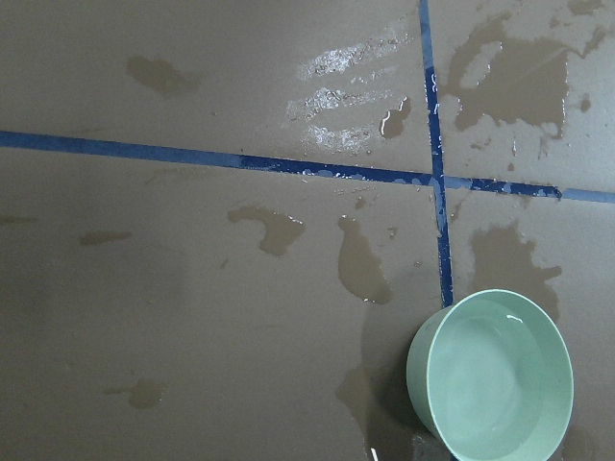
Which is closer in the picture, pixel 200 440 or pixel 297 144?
pixel 200 440

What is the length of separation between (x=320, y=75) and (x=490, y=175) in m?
0.166

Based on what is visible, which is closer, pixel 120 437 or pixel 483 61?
pixel 120 437

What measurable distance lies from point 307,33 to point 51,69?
7.16 inches

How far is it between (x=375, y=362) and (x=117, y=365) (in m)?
0.168

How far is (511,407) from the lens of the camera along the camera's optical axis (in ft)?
1.067

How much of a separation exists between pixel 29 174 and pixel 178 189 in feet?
0.282

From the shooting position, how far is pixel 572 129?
0.420 meters

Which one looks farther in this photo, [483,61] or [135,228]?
[483,61]

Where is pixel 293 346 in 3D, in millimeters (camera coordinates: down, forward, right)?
(76, 298, -10)

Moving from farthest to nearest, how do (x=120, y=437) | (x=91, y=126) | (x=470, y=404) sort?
(x=470, y=404)
(x=91, y=126)
(x=120, y=437)

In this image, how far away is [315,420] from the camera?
0.966ft

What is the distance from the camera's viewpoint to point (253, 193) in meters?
0.308

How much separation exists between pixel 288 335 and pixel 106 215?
13.9cm

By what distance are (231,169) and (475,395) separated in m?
0.237

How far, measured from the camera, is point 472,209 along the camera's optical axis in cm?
36.6

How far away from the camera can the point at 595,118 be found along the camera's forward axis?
43.3cm

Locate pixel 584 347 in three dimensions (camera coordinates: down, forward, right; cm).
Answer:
(9.7, 37.6, 23.4)

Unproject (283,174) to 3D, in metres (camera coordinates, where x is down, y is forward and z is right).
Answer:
(-0.042, 0.318, -0.017)

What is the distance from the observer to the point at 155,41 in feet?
1.001

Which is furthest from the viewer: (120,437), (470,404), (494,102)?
(494,102)

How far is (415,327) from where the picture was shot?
0.330 metres

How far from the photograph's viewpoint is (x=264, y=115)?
321 mm
